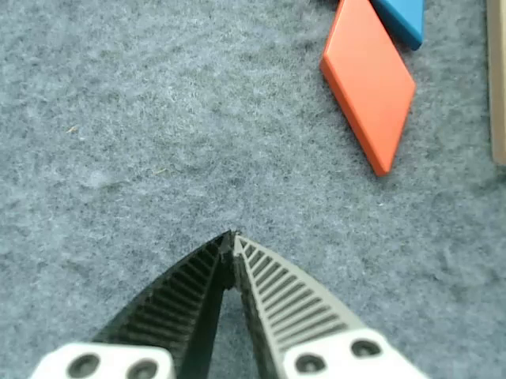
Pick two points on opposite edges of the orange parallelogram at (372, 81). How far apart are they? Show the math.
Physical span ≈ 2.7 cm
Endpoints: (337, 100), (405, 65)
Span in pixels = sqrt((405 - 337)^2 + (100 - 65)^2) = 76 px
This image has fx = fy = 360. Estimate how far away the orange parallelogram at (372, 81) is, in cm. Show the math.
Depth = focal length * physical span / span in pixels = 360 * 2.7 / 76 = 12.8 cm
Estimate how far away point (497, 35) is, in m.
0.127
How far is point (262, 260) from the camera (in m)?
0.108
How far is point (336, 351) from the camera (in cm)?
7.2
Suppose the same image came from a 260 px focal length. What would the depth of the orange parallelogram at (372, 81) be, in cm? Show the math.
Depth = focal length * physical span / span in pixels = 260 * 2.7 / 76 = 9.2 cm
